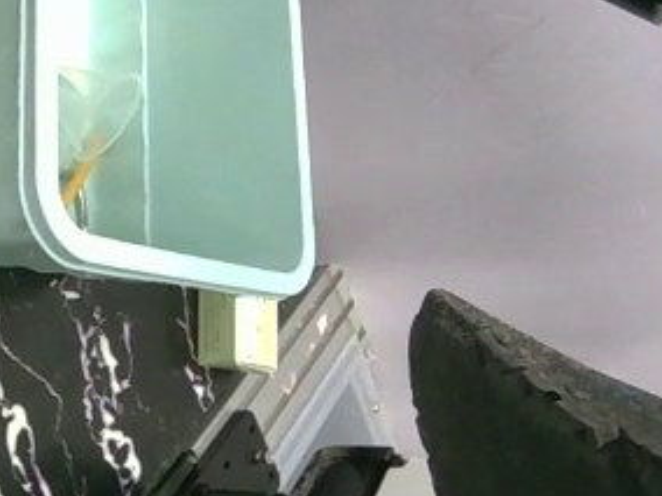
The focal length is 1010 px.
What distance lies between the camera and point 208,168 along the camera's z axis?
585 millimetres

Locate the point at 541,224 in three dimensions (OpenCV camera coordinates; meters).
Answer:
(0.152, -0.019, 0.800)

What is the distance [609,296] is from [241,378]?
285 millimetres

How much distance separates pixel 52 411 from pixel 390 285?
1.220 feet

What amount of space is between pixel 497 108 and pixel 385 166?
100 millimetres

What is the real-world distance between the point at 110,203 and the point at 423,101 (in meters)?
0.28

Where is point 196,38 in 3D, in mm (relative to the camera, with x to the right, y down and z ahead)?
(-81, -127, 602)

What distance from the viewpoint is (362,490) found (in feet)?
1.96

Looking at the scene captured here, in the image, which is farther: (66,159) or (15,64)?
(66,159)

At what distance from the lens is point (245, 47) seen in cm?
58.6

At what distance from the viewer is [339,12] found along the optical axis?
759 millimetres

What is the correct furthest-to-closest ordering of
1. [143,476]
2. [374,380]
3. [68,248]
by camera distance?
[374,380], [143,476], [68,248]

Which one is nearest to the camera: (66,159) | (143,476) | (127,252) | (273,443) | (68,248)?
(68,248)

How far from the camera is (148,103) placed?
2.006 ft

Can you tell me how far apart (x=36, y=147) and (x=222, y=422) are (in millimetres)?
374

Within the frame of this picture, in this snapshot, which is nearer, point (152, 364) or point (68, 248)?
point (68, 248)

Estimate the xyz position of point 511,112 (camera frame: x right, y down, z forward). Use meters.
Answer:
(0.126, -0.099, 0.761)

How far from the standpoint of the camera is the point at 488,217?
81.1 cm

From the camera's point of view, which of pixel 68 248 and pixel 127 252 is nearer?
pixel 68 248

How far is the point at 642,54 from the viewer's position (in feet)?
2.34

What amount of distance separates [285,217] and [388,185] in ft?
0.91

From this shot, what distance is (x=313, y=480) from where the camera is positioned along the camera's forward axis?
2.013 ft

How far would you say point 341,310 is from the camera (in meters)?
0.89
